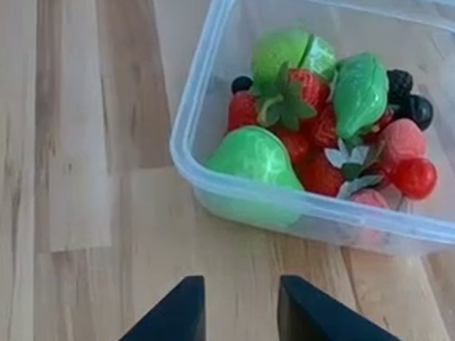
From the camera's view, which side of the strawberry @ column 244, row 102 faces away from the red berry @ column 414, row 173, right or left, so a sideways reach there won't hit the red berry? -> Left.
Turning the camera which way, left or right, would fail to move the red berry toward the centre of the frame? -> Left.
